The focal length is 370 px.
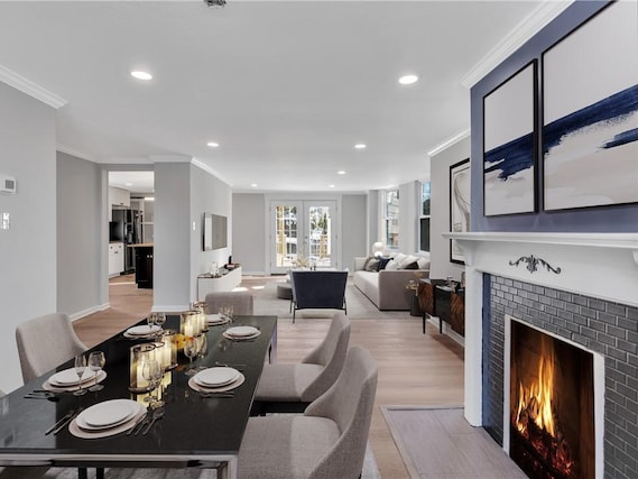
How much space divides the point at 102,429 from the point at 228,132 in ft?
11.8

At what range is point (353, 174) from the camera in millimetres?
7459

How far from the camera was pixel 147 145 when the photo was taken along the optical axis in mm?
4890

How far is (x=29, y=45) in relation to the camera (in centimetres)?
220

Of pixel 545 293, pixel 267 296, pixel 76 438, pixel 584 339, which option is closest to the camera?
pixel 76 438

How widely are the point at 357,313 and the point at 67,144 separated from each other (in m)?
4.83

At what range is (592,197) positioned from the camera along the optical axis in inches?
60.8

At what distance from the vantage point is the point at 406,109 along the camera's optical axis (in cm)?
344

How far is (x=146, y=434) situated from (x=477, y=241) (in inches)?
86.1

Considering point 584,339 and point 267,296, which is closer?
point 584,339

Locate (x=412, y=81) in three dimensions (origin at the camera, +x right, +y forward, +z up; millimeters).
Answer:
(692, 2790, 1181)

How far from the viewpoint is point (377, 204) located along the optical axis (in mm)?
10392

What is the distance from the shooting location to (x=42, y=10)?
184 centimetres

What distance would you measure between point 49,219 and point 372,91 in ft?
9.62

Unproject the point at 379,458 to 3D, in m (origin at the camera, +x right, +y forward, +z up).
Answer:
(0.36, 2.20, -1.29)

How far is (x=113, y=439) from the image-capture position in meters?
1.13

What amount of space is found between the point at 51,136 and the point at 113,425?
298 centimetres

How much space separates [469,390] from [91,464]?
2326 mm

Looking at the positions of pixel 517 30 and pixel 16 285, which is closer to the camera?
pixel 517 30

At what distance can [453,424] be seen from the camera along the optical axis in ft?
8.50

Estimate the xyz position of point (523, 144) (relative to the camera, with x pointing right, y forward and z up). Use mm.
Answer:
(1099, 2038, 515)

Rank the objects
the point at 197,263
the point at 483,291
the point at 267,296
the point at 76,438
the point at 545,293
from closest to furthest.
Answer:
the point at 76,438
the point at 545,293
the point at 483,291
the point at 197,263
the point at 267,296

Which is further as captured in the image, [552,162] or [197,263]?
[197,263]
